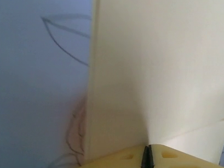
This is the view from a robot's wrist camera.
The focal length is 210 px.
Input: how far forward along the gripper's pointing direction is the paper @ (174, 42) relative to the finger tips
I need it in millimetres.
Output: 12 mm
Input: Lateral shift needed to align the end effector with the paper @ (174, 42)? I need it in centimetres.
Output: 1.0 cm right
